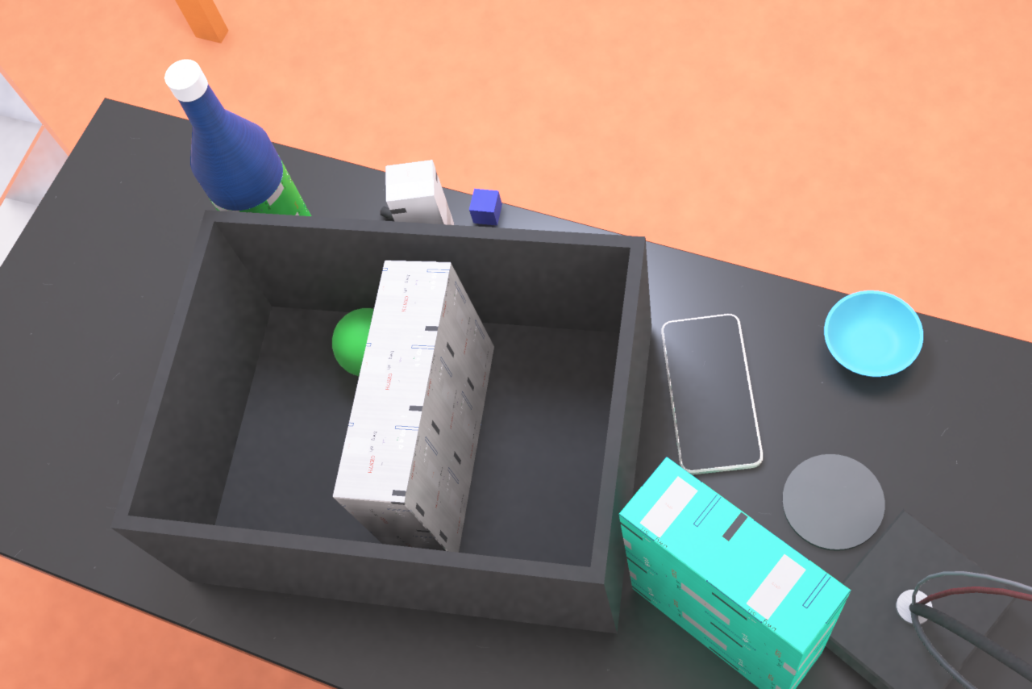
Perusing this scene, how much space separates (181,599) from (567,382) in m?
0.412

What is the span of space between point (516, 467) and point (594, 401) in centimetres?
9.8

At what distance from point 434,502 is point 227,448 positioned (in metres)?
0.252

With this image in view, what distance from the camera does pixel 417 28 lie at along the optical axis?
234.6 cm

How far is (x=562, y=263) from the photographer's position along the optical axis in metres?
1.059

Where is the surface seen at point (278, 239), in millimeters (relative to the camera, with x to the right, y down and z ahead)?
(-217, -96, 1097)

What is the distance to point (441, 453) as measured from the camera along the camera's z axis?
3.372 feet

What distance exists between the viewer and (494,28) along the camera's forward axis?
232.0cm

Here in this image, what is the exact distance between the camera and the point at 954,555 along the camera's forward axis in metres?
1.004

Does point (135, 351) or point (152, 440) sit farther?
point (135, 351)

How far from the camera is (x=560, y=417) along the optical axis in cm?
113.8

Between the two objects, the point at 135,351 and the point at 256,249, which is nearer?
the point at 256,249

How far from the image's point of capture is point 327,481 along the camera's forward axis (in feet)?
3.745

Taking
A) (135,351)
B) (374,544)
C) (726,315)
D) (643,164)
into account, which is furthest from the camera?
(643,164)

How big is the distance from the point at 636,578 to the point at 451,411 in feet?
0.698

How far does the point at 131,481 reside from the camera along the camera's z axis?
98.3 centimetres

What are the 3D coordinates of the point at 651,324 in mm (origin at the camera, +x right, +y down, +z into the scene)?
(132, -19, 1171)
